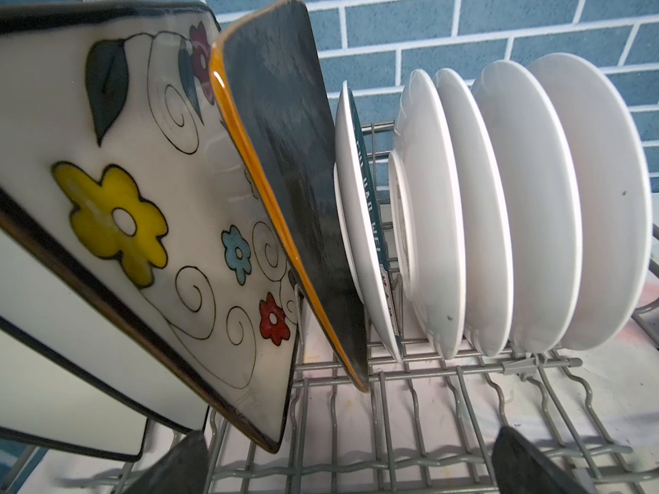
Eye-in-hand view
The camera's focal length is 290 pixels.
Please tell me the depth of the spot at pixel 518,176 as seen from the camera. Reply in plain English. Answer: 12.0 centimeters.
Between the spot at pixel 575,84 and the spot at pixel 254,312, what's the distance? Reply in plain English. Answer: About 19.9 centimeters apart.
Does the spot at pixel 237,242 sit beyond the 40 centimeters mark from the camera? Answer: no
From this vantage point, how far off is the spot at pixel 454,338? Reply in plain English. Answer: It's about 12.7 centimeters away.
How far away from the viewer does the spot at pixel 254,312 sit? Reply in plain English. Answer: It's roughly 19.3 centimeters from the lens.
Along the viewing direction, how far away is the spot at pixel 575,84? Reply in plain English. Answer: The depth is 12.0 centimeters.
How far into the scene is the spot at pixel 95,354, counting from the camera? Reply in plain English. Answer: Approximately 16.8 centimeters.
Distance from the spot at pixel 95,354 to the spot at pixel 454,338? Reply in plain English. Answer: About 19.2 centimeters apart.
